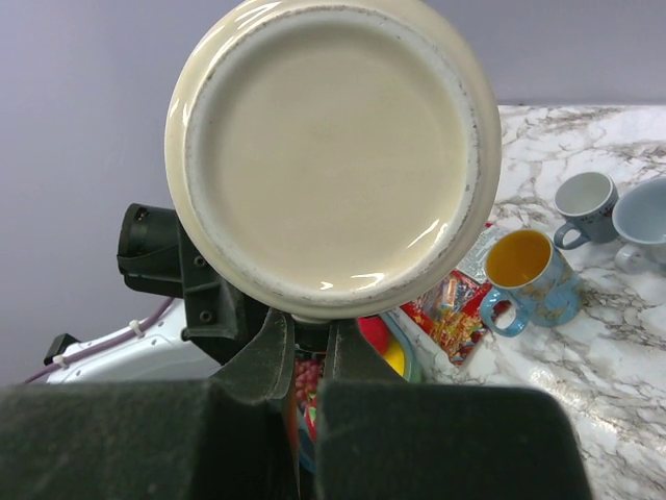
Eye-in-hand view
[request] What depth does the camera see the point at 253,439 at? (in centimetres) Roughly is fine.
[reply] 5
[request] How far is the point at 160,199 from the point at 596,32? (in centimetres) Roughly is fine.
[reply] 72
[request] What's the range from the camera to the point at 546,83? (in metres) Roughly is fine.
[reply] 0.72
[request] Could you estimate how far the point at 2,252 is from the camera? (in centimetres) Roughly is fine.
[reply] 64
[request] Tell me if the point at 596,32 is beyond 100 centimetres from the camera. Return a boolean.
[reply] False
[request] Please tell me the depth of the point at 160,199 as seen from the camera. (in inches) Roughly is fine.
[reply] 28
